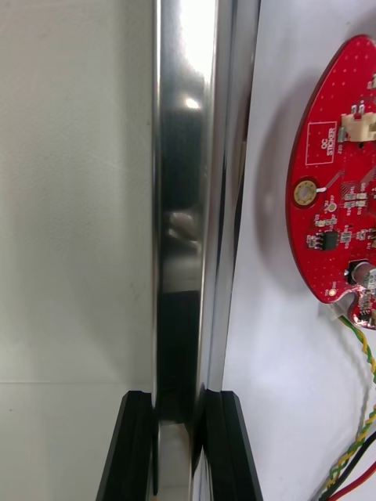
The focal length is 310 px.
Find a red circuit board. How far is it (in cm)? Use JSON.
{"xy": [337, 196], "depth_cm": 7.6}
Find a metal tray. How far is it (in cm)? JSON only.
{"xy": [183, 196], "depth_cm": 6.3}
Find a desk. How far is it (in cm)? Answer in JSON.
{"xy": [70, 196], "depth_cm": 8.8}
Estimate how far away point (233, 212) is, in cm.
8.9
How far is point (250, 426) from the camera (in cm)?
11.8
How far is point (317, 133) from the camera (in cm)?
7.0
